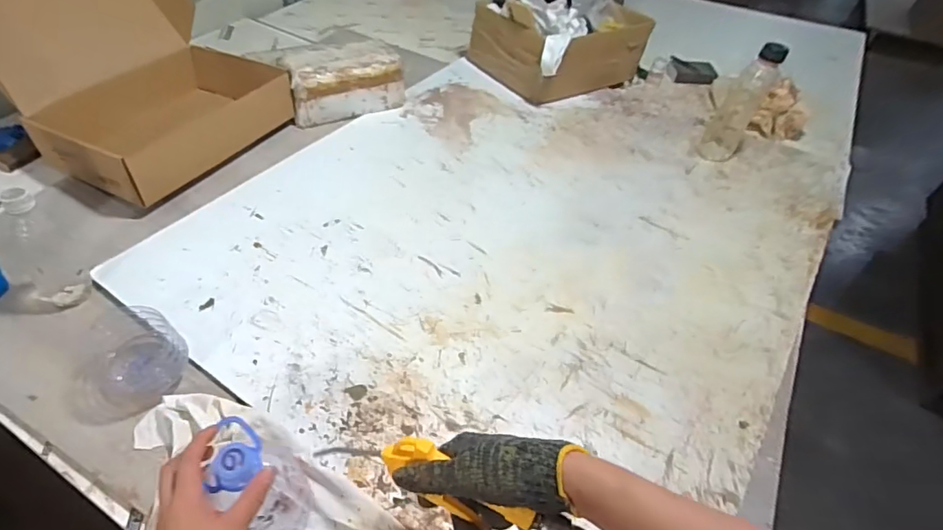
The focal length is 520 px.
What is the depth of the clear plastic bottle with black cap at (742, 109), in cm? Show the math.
Edge pixels: (777, 42), (707, 160)
Physical size: about 24.4 cm
Apparent size = sqrt((777 - 707)^2 + (160 - 42)^2) = 137 px
Distance from the camera = focal length * physical size / apparent size = 520 * 24.4 / 137 = 92.6 cm
